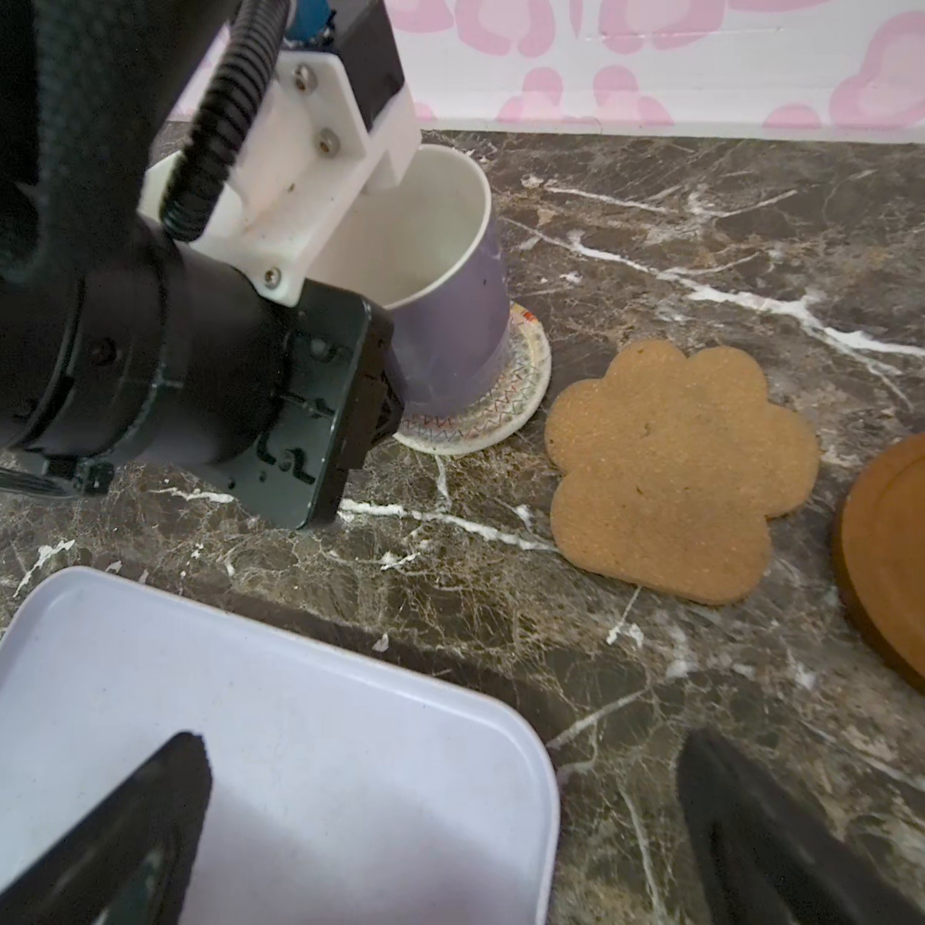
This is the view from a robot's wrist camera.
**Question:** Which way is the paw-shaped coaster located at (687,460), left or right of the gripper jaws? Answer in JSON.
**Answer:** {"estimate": "right"}

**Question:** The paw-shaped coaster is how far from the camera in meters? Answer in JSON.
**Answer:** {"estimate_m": 0.238}

